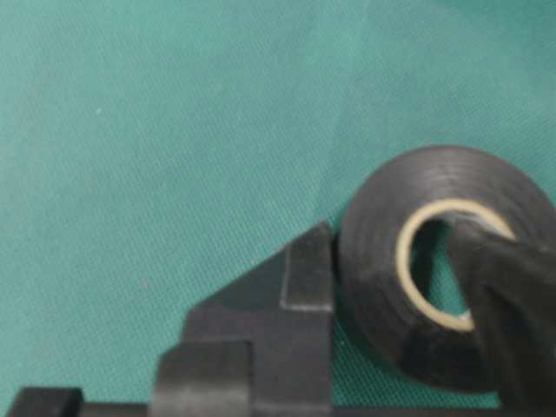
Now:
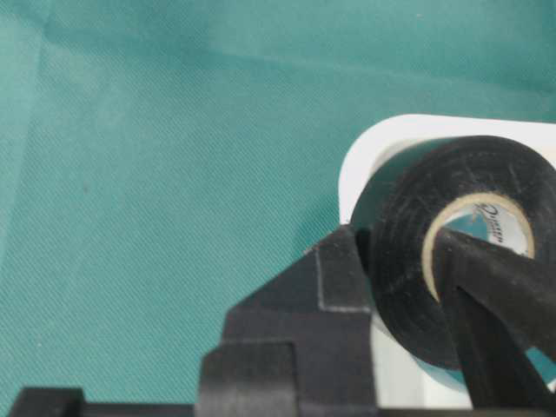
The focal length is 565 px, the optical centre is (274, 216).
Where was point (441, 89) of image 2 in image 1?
out of view
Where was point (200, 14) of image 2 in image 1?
out of view
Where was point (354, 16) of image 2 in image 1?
out of view
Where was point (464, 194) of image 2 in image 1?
moved
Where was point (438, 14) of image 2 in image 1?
out of view
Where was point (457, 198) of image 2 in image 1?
moved
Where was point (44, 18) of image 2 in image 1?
out of view
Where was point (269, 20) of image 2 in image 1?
out of view
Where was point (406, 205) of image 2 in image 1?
moved
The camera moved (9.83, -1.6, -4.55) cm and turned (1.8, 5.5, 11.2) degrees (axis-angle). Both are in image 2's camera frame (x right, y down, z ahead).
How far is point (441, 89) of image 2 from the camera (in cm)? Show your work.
In image 1: out of view, so can't triangulate
Estimated depth ≈ 26.8 cm
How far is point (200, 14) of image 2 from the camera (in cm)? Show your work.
In image 1: out of view, so can't triangulate
Estimated depth ≈ 26.1 cm
